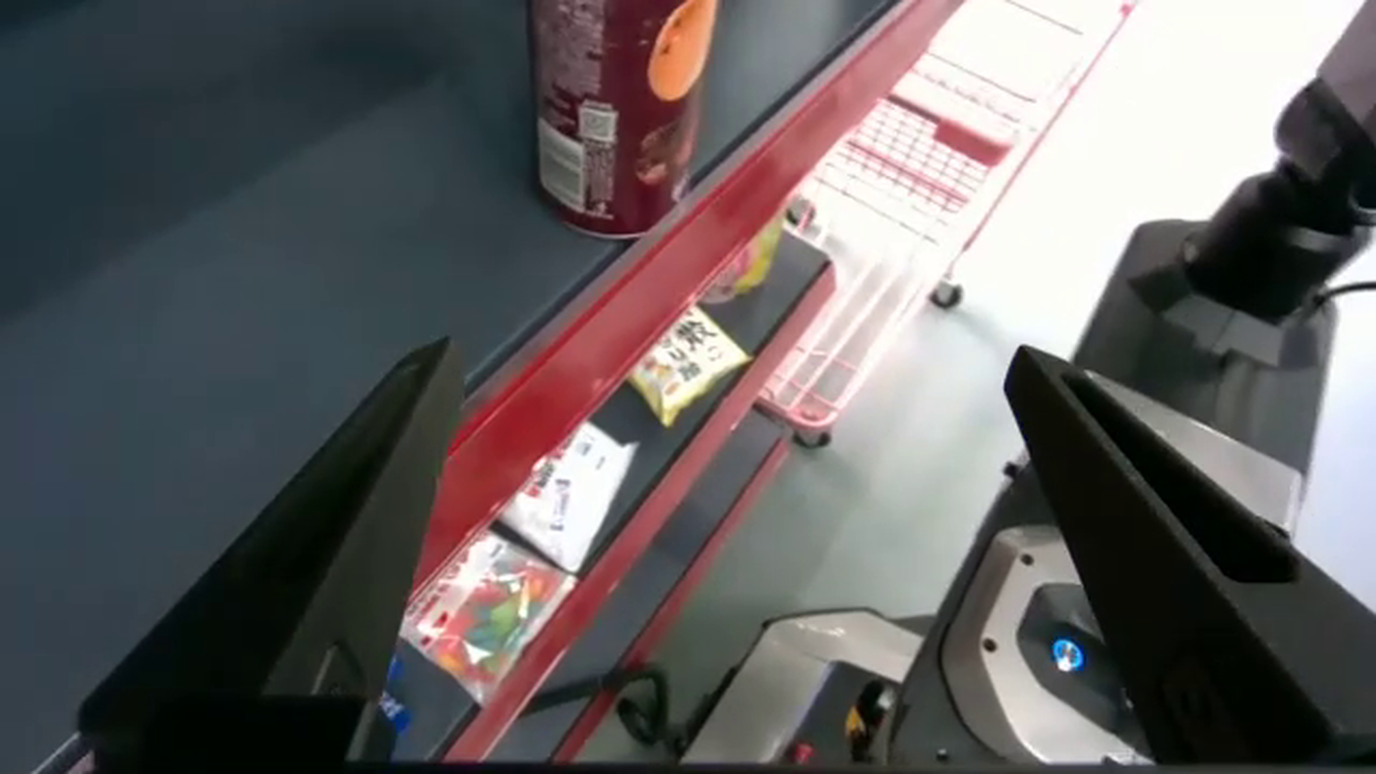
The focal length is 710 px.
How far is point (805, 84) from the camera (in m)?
0.38
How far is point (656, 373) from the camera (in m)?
0.73
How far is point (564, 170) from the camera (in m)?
0.28
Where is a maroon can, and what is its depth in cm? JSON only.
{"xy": [624, 50], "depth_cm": 24.0}
